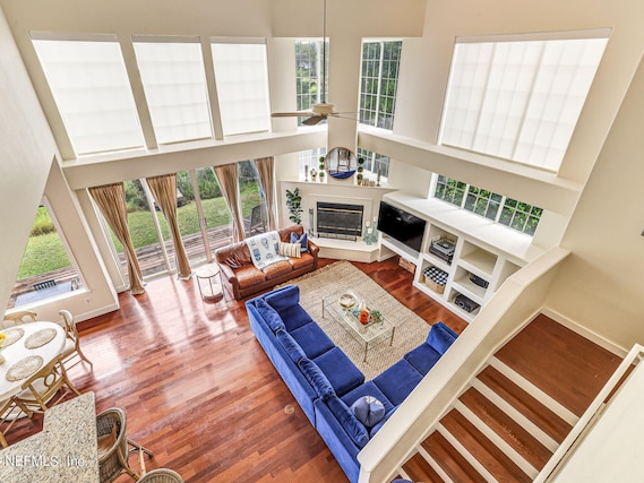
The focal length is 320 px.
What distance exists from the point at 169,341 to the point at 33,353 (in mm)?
1905

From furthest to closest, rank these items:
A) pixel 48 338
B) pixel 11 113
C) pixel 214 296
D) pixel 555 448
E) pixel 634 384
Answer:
pixel 214 296 > pixel 48 338 > pixel 11 113 > pixel 555 448 > pixel 634 384

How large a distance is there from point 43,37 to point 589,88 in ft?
24.8

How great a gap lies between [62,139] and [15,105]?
2.18m

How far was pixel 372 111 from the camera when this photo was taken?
282 inches

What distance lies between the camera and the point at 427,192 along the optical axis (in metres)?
6.76

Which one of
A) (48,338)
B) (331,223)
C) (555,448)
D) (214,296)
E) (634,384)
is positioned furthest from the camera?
(331,223)

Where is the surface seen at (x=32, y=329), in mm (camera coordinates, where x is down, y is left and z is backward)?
(1238, 4062, -4460)

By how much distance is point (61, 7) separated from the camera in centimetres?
461

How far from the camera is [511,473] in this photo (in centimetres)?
266

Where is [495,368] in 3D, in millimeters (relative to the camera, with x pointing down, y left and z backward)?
(1293, -1765, -3256)

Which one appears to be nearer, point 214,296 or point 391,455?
point 391,455

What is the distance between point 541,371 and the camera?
10.3 feet

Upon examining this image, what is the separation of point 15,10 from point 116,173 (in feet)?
7.94

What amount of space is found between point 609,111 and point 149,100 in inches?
274

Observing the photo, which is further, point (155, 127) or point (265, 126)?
point (265, 126)

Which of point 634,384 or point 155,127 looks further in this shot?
point 155,127

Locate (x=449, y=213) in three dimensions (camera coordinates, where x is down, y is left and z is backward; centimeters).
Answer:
(-54, -246, -615)

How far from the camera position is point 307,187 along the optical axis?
7.65 metres

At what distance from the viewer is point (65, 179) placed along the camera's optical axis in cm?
527

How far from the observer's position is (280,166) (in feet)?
25.0

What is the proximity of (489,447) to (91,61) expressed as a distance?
7.36 meters

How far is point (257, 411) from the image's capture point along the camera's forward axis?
15.0ft
